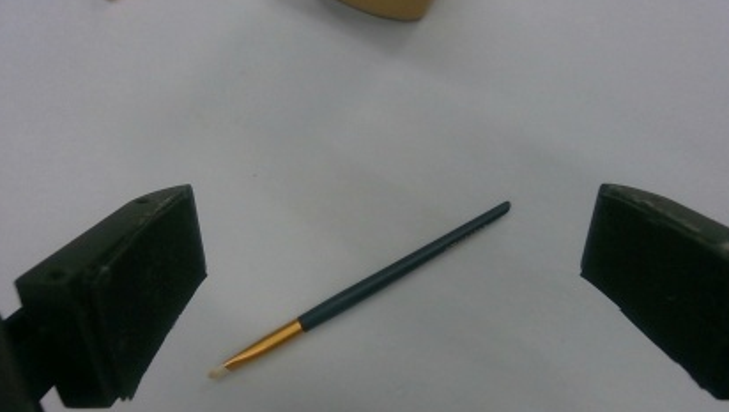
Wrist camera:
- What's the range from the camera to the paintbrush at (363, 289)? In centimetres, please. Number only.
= 17.0
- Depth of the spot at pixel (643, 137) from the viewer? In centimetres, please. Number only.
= 19.3
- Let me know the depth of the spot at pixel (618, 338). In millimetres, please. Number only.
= 164
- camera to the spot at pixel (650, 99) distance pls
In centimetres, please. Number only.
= 20.0
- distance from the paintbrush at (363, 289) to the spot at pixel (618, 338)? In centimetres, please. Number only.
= 11.2
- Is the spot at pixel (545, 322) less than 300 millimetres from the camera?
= Yes
